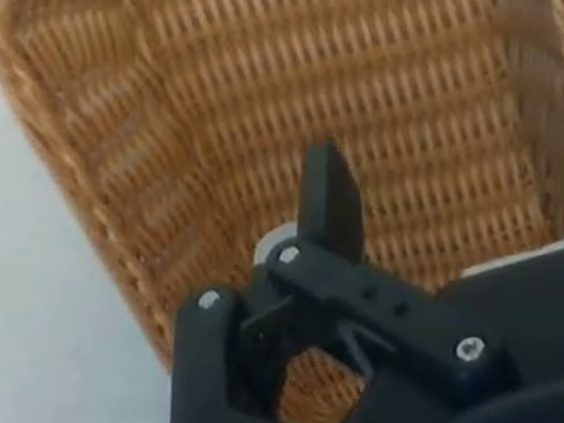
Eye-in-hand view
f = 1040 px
how far away is the spot at pixel column 156, row 386 from the camera in this shot
Give it in cm. Leave out the unit.
52.3
Based on this photo, what's the distance between the spot at pixel column 72, row 201 and the spot at pixel column 148, row 220, in cm? Leave out the unit.
3.4
As seen in the photo, which lies farther from the camera: the spot at pixel column 7, row 226 or the spot at pixel column 148, row 220?
spot at pixel column 7, row 226
Give the depth of the spot at pixel column 57, row 343 relative to the camera. Give it in cm. Leave out the unit.
51.6
Which sits further from the lens, the spot at pixel column 528, row 35 or the spot at pixel column 110, row 411?
spot at pixel column 110, row 411
Say the depth of the spot at pixel column 72, row 201. Give it in cm. Leave out the unit.
39.0
